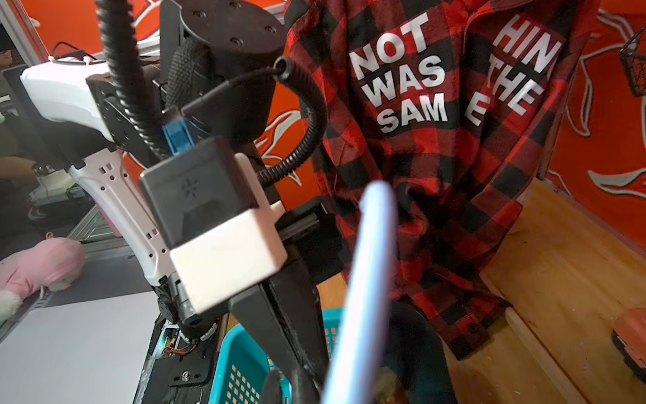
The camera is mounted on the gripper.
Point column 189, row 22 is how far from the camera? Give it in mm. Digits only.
152
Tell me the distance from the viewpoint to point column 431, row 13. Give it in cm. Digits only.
38.2
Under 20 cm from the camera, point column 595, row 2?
No
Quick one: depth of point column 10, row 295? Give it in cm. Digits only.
60.9
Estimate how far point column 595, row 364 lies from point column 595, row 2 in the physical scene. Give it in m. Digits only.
0.422
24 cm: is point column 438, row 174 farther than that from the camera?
Yes
